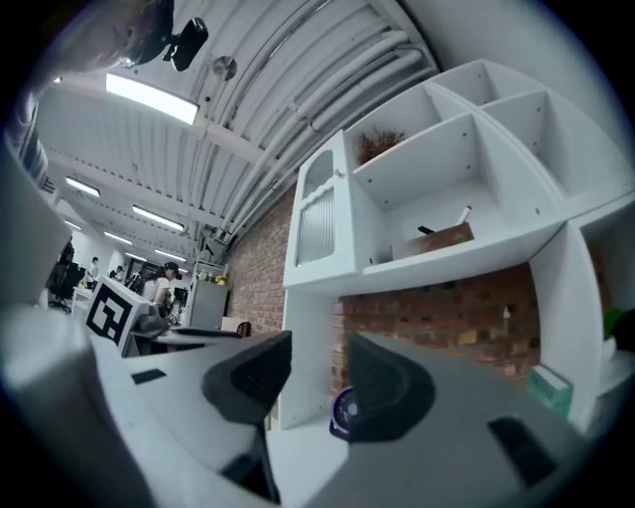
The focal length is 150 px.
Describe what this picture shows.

A fisheye view past a dark two-fingered gripper shows a white shelving unit against a brick wall, with a large room with ceiling lights and people in the background at left.

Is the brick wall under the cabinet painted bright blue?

No, the bricks are reddish-brown.

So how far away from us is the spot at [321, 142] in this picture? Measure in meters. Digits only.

1.14

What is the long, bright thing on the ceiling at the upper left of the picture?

A ceiling light.

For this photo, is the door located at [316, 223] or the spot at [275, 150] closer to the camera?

door located at [316, 223]

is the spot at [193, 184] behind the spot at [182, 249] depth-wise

No

